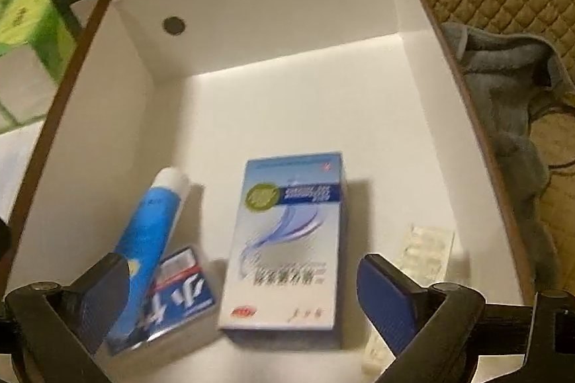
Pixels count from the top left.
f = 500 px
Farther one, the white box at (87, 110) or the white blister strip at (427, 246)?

the white box

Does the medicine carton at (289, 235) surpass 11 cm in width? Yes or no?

no

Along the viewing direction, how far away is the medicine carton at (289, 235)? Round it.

29 cm

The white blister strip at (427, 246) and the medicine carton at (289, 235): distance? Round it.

8 cm

